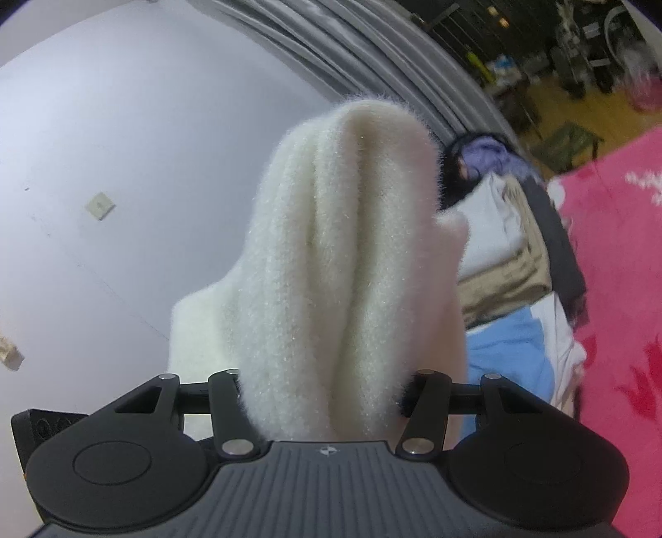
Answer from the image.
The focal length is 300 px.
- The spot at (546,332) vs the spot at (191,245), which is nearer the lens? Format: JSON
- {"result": "spot at (546,332)"}
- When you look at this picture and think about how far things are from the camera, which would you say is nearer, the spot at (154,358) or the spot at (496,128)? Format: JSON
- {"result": "spot at (154,358)"}
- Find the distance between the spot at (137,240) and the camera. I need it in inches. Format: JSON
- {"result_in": 33.9}
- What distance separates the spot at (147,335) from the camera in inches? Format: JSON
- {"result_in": 32.4}
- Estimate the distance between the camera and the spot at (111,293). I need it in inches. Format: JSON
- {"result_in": 30.9}
